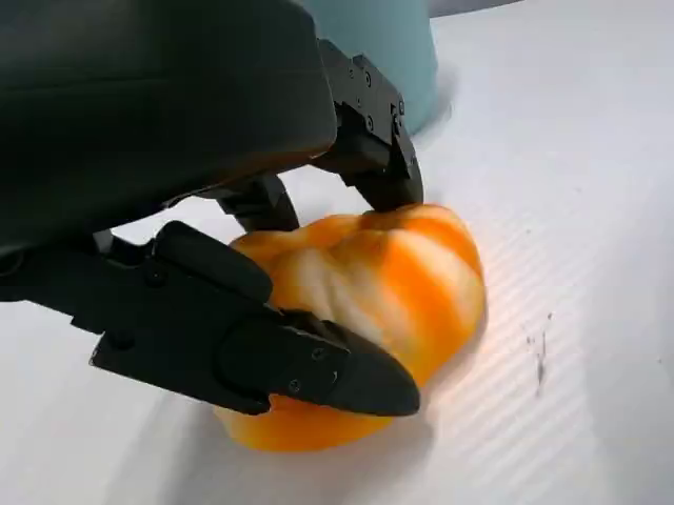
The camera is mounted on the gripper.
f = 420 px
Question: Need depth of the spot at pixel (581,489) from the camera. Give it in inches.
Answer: approximately 4.1 in

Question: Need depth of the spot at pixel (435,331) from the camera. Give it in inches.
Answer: approximately 5.0 in

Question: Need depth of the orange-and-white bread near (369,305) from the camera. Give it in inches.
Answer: approximately 4.8 in

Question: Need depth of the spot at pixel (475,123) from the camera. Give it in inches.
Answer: approximately 8.7 in

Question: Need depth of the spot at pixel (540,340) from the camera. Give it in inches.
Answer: approximately 5.2 in

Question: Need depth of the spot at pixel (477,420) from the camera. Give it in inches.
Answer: approximately 4.9 in

